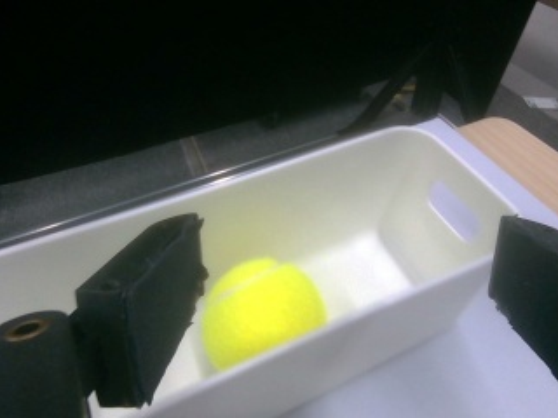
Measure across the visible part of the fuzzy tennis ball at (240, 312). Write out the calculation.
Actual size ≈ 6.2 cm
Edges: (202, 329), (311, 282)
Size in pixels = sqrt((311 - 202)^2 + (329 - 282)^2) = 119 px
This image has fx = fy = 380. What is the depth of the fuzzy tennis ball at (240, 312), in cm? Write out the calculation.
Depth = focal length * actual size / size in pixels = 380 * 6.2 / 119 = 19.8 cm
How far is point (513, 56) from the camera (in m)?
1.871
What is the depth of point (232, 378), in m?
0.134
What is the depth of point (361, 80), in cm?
136.1
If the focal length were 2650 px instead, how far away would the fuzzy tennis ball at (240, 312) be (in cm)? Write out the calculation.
Depth = focal length * actual size / size in pixels = 2650 * 6.2 / 119 = 138.1 cm
